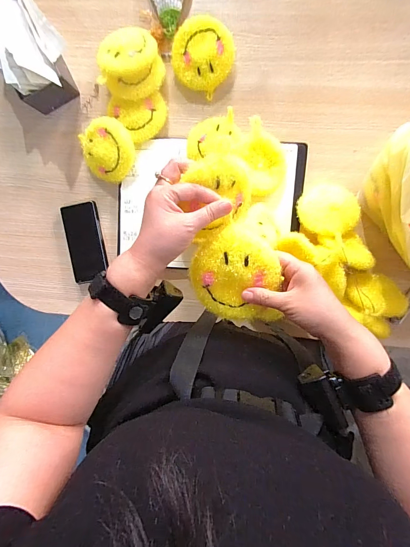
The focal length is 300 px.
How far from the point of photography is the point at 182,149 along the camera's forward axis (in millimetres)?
583

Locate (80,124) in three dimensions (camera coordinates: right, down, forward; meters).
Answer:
(-0.255, -0.303, 0.618)

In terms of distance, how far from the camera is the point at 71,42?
23.16 inches

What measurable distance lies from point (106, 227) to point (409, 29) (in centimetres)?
68.7

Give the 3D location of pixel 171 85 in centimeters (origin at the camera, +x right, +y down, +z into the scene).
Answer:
(-6.4, -36.5, 58.7)

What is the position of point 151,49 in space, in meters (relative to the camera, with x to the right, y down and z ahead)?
(-0.097, -0.402, 0.544)

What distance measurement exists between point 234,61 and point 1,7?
0.421 m

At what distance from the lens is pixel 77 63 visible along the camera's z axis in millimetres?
598

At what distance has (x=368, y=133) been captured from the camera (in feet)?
1.897

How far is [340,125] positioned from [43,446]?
678 mm

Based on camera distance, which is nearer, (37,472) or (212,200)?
(37,472)

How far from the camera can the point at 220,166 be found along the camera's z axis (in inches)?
13.44

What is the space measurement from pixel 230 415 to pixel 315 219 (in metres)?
0.370

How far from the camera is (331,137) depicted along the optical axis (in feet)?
1.925

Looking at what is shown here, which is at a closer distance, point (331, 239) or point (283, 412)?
point (283, 412)

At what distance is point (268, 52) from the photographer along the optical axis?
572mm

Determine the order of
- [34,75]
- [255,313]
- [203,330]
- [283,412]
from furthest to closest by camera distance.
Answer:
1. [34,75]
2. [203,330]
3. [255,313]
4. [283,412]

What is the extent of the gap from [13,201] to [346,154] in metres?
0.688

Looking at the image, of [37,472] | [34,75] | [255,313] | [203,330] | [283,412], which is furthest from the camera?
[34,75]

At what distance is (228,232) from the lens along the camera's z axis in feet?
1.139

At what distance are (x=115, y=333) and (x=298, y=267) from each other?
22.3 centimetres

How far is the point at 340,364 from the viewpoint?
335mm

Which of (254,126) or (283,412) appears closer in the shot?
(283,412)
